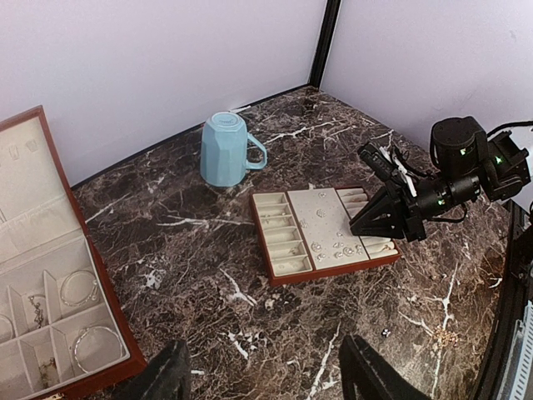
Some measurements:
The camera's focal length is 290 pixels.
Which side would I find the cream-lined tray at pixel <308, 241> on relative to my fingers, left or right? Right.
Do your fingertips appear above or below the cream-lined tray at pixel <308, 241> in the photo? Below.
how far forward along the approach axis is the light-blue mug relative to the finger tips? 37.9 centimetres.
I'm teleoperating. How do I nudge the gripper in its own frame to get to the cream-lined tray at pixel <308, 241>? Right by 6.6 centimetres / down by 13.0 centimetres / forward by 28.5 centimetres.
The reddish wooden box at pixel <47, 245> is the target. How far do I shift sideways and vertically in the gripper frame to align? Left by 28.0 centimetres / down by 8.6 centimetres.
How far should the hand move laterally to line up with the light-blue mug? Left by 6.0 centimetres.
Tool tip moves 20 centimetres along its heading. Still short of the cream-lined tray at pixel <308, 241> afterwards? Yes.
